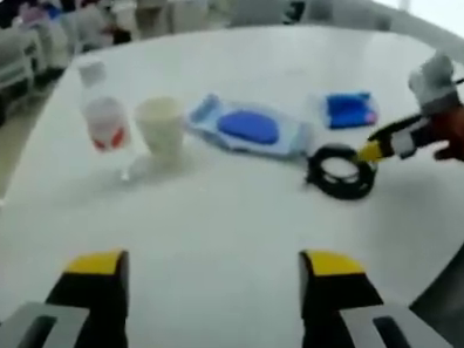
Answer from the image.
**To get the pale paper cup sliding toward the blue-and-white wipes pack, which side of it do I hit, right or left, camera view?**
left

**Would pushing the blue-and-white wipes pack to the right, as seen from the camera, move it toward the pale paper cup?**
no

